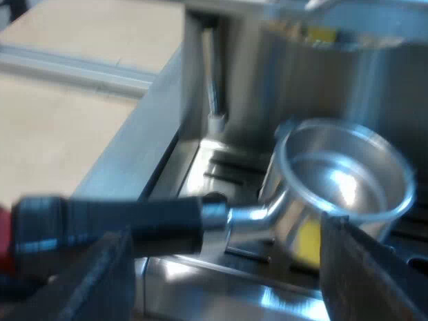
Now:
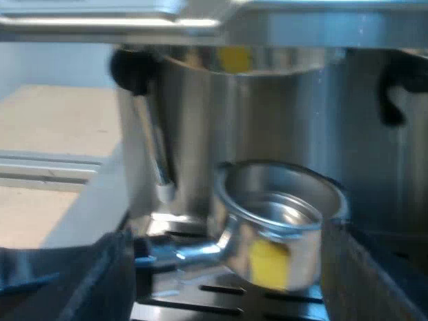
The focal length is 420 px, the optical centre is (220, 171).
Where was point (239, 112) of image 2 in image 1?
[300, 55]
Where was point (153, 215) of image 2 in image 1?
[202, 142]
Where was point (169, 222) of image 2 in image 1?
[216, 151]
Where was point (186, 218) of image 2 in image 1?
[233, 148]
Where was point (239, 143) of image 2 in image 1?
[295, 85]
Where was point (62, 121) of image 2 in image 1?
[114, 24]
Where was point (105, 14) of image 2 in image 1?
out of view
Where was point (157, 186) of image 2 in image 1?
[209, 117]
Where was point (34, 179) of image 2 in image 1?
[89, 85]
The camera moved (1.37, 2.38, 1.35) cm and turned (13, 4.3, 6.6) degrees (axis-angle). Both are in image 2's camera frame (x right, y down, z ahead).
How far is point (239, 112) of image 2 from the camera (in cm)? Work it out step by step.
In image 1: (300, 55)
Lens distortion: small
Without the rotation = (300, 55) rotated by (-13, -4.3, -6.6) degrees = (258, 147)
Shift in y = 147 − 112 = 35 px
Pixels from centre = 147 − 171 = -24 px
Depth = (focal length × move down − pixels from centre × move ahead) / shift = (420 × 2.38 − (-24) × 1.35) / 35 = (999.6 − (-32.4)) / 35 = 1032 / 35 = 29.5 cm
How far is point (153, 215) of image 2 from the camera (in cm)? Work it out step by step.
In image 1: (202, 142)
Lens distortion: small
Without the rotation = (202, 142) rotated by (-13, -4.3, -6.6) degrees = (172, 242)
Shift in y = 242 − 215 = 27 px
Pixels from centre = 242 − 171 = 71 px
Depth = (focal length × move down − pixels from centre × move ahead) / shift = (420 × 2.38 − 71 × 1.35) / 27 = (999.6 − 95.85) / 27 = 903.75 / 27 = 33.5 cm
